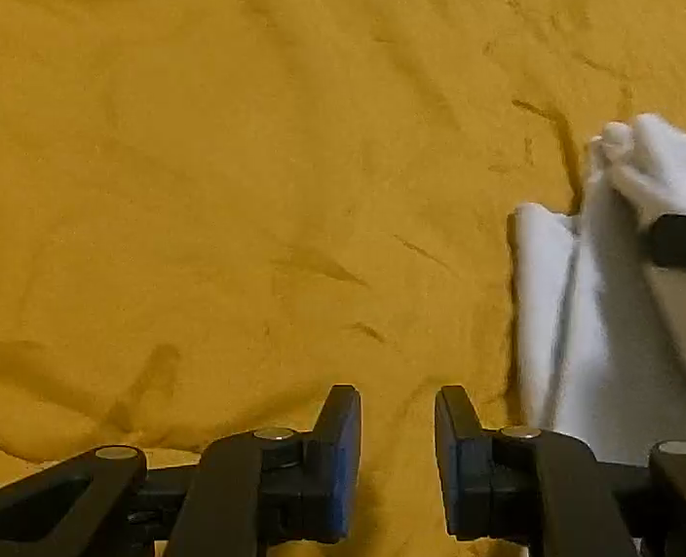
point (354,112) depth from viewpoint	283mm
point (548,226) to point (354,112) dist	91mm
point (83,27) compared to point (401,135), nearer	point (83,27)
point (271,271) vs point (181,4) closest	point (271,271)
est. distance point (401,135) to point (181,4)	107mm
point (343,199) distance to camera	255mm
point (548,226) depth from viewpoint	283mm
